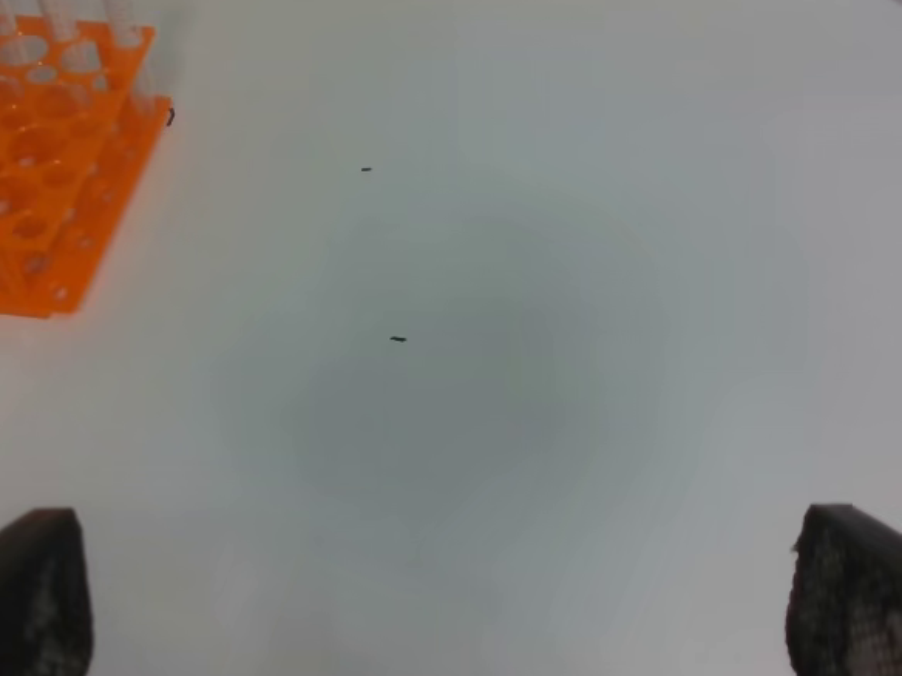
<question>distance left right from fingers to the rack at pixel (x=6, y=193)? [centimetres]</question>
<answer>Left by 19.7 cm</answer>
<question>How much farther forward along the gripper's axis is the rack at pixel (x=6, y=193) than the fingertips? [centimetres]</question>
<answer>About 35.2 cm</answer>
